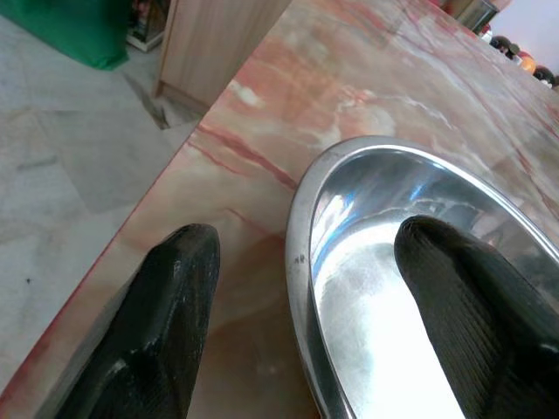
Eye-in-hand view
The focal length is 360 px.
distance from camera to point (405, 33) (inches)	18.6
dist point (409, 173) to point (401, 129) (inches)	4.8
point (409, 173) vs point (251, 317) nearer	point (251, 317)
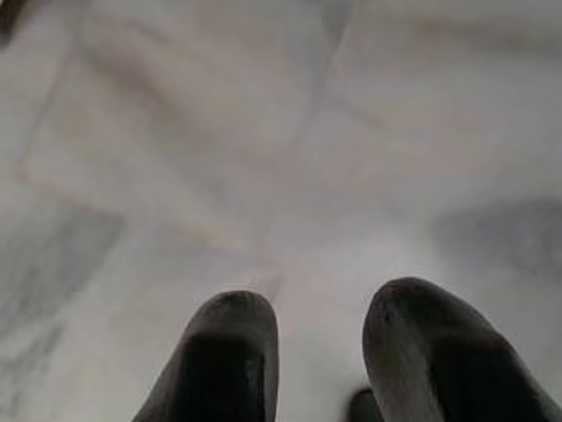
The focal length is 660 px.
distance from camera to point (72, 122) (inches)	29.1
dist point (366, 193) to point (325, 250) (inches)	2.9
